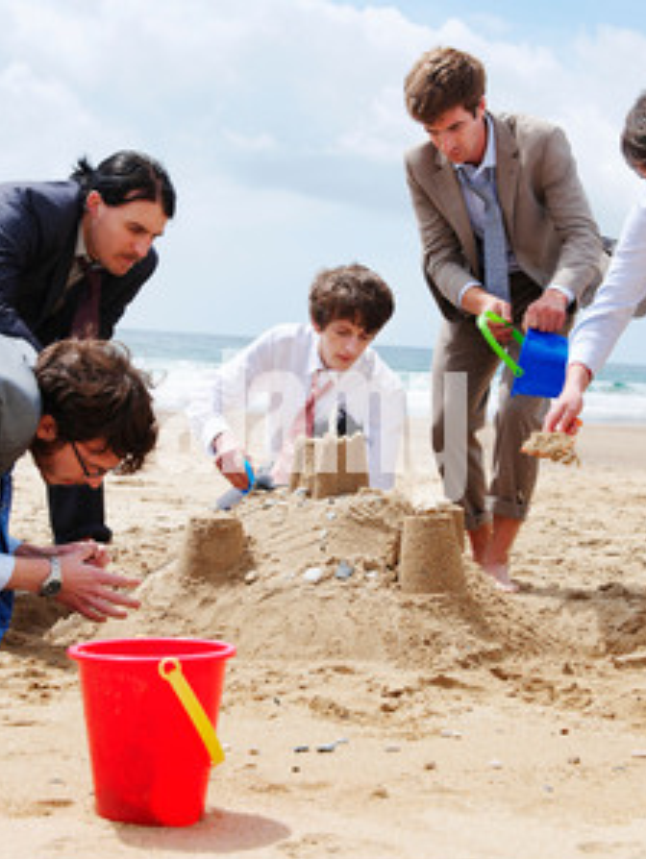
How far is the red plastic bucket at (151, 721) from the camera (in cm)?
215.0
